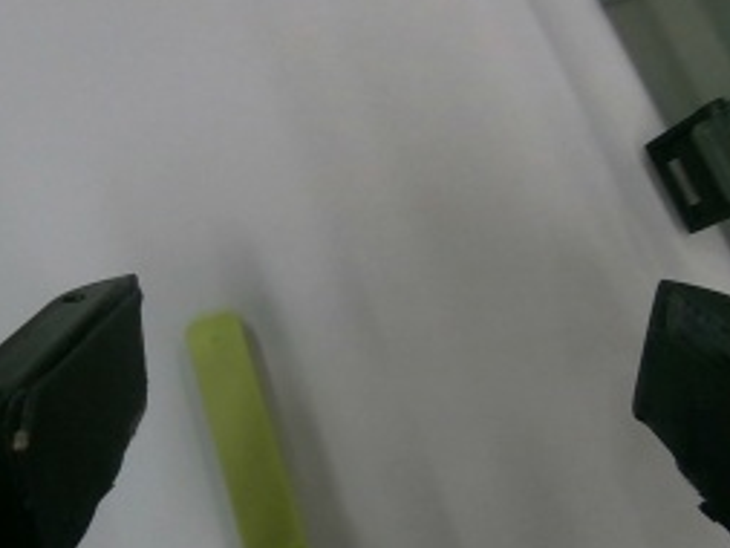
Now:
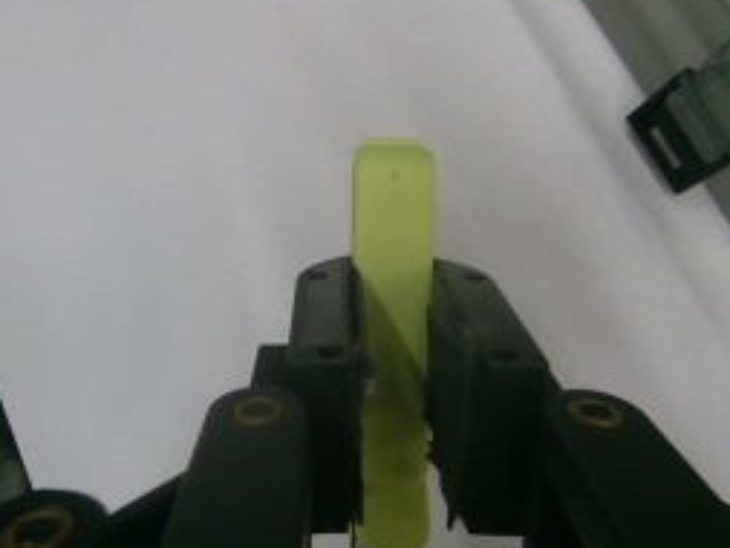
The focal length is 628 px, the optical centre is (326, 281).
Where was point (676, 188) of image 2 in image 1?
[691, 228]
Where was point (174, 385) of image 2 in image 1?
hidden
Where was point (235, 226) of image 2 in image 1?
[211, 216]
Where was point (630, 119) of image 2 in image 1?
[648, 148]
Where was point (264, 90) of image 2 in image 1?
[259, 72]
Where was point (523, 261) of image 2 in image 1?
[522, 287]
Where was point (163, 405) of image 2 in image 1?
hidden
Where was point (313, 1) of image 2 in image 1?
out of view
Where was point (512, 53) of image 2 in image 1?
[529, 64]
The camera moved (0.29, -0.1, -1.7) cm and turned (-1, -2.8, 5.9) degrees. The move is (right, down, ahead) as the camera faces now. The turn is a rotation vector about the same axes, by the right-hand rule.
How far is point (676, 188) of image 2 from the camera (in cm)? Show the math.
Same point in image 1: (691, 228)
Lens distortion: small
Corrected for the turn = (691, 228) rotated by (1, 2.8, -5.9) degrees = (726, 175)
Shift in x = 726 - 676 = 50 px
Pixels from centre = 726 - 326 = 400 px
Depth = (focal length * move right - pixels from centre * move ahead) / shift = (628 * 0.29 - 400 * (-1.7)) / 50 = (182.12 - (-680)) / 50 = 862.12 / 50 = 17.2 cm
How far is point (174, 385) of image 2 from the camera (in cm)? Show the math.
Same point in image 1: hidden, so can't triangulate
Estimated depth: about 17.1 cm
